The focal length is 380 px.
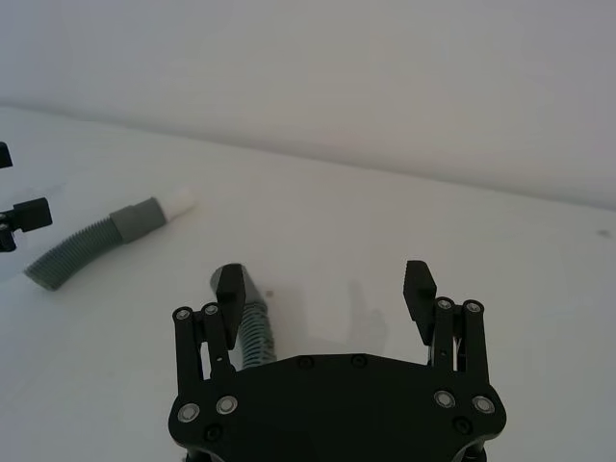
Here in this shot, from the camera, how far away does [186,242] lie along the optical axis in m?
0.296

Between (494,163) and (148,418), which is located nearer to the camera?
(148,418)

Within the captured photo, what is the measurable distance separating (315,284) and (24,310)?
0.202 m

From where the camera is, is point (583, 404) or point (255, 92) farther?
point (255, 92)

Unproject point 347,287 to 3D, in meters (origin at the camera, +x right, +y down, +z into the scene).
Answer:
(0.027, 0.040, 0.268)

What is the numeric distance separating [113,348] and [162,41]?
29.4 centimetres

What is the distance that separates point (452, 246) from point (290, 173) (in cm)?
15.8

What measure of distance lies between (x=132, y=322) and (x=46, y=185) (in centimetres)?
18.8

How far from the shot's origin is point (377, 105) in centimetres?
35.1

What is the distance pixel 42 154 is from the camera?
0.382m

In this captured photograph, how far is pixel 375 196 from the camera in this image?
0.332 m

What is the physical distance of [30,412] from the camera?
0.217 m

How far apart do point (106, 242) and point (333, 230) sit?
179 mm

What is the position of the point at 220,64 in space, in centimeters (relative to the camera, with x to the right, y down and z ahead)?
(-8.8, -16.4, 37.1)

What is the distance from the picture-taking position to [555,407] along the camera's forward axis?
8.44 inches

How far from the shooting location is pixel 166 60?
1.259 ft

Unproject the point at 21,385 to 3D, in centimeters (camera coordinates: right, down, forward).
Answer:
(-17.4, 9.3, 22.6)

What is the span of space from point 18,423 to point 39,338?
0.051 metres

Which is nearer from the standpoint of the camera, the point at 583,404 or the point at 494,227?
the point at 583,404

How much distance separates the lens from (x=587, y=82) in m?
0.288

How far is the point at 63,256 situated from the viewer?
27.9 centimetres
